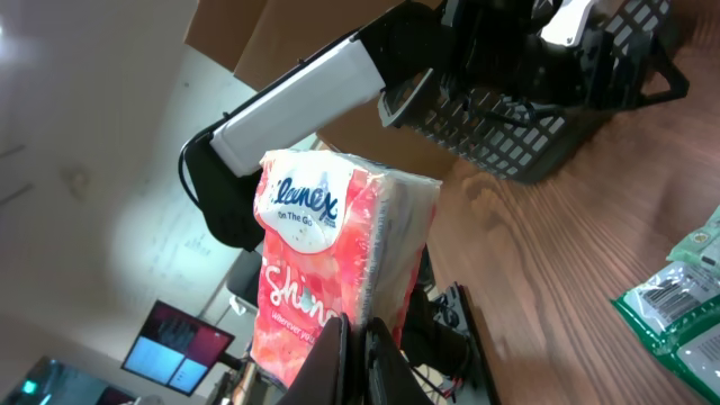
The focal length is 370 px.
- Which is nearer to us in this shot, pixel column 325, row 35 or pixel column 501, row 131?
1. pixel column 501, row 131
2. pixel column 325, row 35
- 1. pixel column 501, row 131
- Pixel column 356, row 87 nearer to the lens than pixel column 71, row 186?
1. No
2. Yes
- 2. Yes
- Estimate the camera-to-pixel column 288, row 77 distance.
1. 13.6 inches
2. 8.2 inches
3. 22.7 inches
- 1. 13.6 inches
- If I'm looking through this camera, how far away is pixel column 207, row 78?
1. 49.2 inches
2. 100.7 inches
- 2. 100.7 inches
